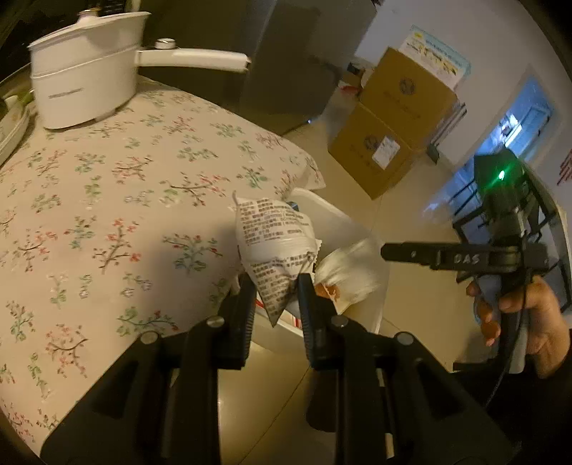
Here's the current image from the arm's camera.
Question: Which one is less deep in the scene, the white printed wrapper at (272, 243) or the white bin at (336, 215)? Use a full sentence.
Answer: Between the white bin at (336, 215) and the white printed wrapper at (272, 243), the nearer to the camera turns out to be the white printed wrapper.

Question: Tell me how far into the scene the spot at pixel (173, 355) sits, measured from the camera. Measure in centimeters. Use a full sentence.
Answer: The range from the camera to the spot at pixel (173, 355) is 6.3 centimeters.

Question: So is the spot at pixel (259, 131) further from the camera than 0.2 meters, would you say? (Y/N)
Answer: Y

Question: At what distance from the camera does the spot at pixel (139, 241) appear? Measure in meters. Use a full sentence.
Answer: The spot at pixel (139, 241) sits 0.180 meters from the camera.

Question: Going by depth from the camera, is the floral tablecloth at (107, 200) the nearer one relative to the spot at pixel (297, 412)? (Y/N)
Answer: Y

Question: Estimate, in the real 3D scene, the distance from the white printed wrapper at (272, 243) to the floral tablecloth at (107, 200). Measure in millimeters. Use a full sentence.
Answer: The distance of the white printed wrapper at (272, 243) from the floral tablecloth at (107, 200) is about 195 millimeters.

